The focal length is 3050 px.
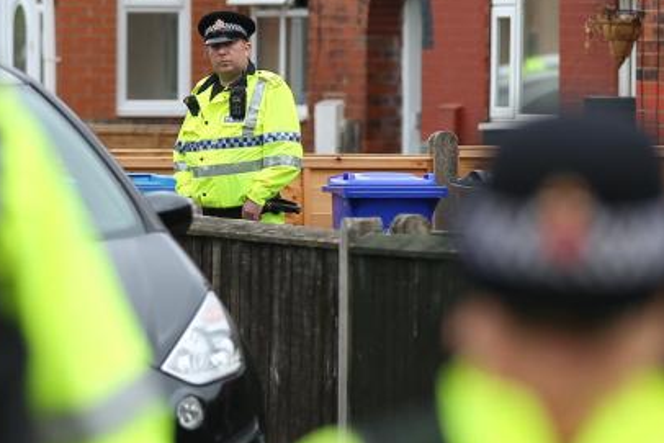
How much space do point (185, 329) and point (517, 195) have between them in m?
6.11

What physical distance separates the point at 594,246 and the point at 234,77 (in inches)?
461

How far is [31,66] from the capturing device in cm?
2969

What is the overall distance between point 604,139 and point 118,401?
128 centimetres

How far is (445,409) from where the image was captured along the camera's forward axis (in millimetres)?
2813

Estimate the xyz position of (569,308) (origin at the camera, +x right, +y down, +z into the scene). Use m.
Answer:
(0.21, 0.08, 2.73)

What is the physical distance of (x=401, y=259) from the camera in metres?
10.6

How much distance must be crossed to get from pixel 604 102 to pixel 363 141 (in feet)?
77.1

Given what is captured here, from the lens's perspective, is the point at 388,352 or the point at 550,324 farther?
the point at 388,352

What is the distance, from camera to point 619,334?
2.74 meters

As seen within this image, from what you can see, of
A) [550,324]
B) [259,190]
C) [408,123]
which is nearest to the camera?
[550,324]

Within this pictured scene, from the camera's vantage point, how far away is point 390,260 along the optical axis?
10.7 metres

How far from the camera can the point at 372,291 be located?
1082cm

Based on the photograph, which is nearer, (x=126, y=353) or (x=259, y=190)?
(x=126, y=353)

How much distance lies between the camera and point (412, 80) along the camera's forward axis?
88.4 ft

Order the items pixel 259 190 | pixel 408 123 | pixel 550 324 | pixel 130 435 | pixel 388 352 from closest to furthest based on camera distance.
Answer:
pixel 550 324, pixel 130 435, pixel 388 352, pixel 259 190, pixel 408 123

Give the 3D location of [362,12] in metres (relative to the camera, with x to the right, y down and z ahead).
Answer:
(0.26, -1.82, 26.53)

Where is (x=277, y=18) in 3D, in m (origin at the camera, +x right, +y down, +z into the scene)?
(-0.51, -1.89, 28.33)

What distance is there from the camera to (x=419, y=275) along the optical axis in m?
10.5

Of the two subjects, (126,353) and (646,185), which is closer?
(646,185)

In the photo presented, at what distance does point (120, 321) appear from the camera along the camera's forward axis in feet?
13.0

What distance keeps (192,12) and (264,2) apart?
1.56 metres

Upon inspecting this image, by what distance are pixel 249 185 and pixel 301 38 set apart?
555 inches
